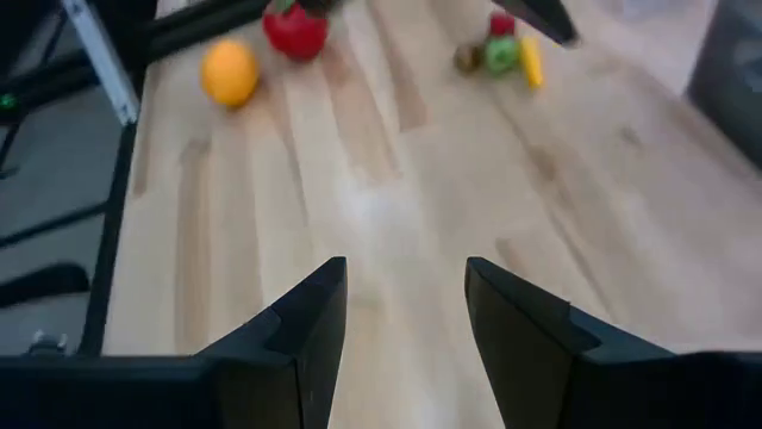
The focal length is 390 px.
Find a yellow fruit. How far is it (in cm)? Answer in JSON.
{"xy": [229, 64], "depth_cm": 39.3}
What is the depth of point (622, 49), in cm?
33.8
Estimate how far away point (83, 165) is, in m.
0.444
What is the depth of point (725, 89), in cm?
25.8
